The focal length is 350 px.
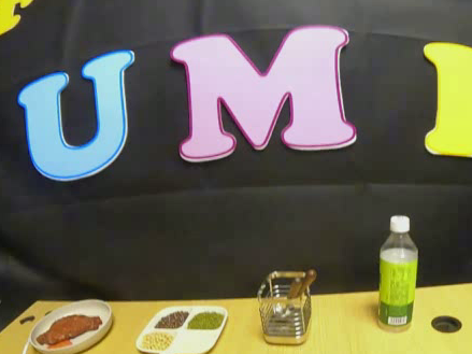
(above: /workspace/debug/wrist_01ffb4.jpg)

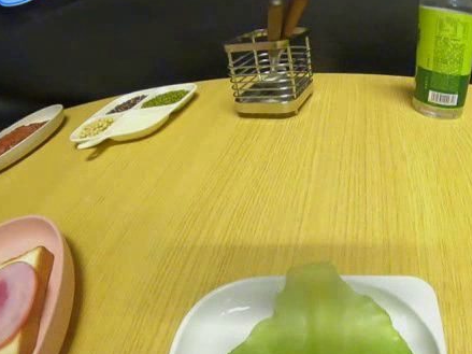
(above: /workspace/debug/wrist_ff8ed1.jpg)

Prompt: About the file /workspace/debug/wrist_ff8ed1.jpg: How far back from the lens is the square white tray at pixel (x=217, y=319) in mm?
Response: Approximately 179 millimetres.

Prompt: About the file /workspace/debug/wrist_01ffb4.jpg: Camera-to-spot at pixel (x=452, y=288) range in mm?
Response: Approximately 609 millimetres.

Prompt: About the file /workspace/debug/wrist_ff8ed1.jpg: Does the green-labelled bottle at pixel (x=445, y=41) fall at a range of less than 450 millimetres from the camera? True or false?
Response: True.

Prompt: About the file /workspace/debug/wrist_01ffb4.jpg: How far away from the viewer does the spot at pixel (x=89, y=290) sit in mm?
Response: Approximately 878 millimetres.

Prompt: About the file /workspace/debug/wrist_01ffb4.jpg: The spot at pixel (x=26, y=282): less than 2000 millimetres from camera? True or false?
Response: True.

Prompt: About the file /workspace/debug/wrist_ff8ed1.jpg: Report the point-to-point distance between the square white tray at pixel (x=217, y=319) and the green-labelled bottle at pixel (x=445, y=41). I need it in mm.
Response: Approximately 351 millimetres.

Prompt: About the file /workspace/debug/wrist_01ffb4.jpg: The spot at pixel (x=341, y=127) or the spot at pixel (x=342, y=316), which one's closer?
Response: The spot at pixel (x=342, y=316).

